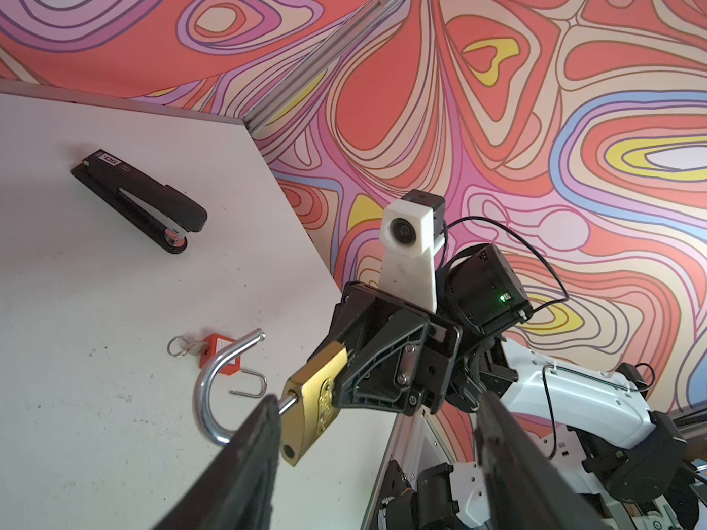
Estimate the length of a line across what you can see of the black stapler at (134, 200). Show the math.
Physical span ≈ 6.1 cm
Edge pixels: (123, 215), (152, 179)
Span in the image = √((152 - 123)² + (215 - 179)²) = 46 px
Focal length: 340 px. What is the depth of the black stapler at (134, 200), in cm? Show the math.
Depth = focal length · physical span / span in the image = 340 · 6.1 / 46 = 45.1 cm
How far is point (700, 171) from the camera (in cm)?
62.5
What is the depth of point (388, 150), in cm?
78.5
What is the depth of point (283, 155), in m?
0.866
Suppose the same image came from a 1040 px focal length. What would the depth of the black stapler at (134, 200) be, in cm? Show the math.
Depth = focal length · physical span / span in the image = 1040 · 6.1 / 46 = 137.9 cm
